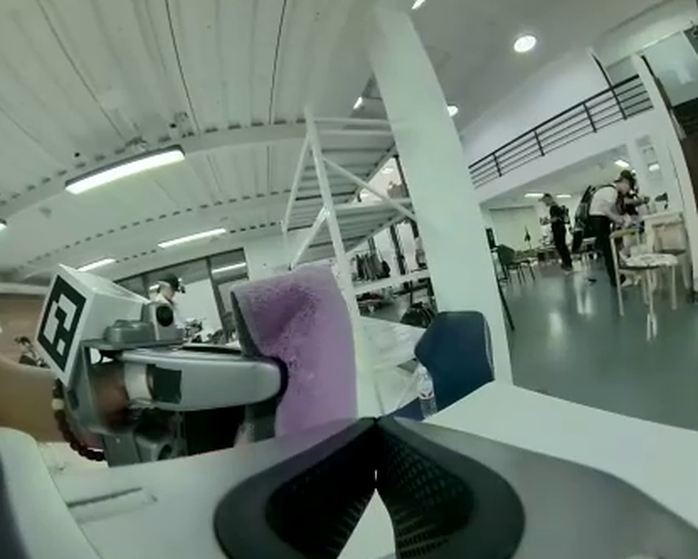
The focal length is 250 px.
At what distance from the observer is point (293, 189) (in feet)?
5.709

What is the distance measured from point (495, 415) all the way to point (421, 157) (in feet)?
3.691

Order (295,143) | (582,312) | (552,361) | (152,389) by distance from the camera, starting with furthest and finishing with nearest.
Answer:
(295,143) > (582,312) > (552,361) > (152,389)

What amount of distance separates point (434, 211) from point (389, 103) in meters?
0.672

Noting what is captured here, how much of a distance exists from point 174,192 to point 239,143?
4.732ft

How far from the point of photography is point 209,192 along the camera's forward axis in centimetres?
323.0

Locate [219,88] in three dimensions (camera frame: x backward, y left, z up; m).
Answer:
(-1.632, 1.022, 1.463)

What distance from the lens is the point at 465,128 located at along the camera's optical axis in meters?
5.612

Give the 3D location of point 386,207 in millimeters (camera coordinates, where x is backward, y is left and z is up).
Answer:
(-1323, -193, 383)

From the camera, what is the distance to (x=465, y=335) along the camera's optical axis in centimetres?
96.8

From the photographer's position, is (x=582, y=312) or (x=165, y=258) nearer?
(x=582, y=312)

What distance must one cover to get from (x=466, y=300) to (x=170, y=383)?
3.865 feet

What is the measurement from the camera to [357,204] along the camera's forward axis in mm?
1179

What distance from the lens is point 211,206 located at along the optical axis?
361.5 centimetres

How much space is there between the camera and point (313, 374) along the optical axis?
13.9cm

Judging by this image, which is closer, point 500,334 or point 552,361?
point 500,334

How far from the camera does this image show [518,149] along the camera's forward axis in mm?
4648
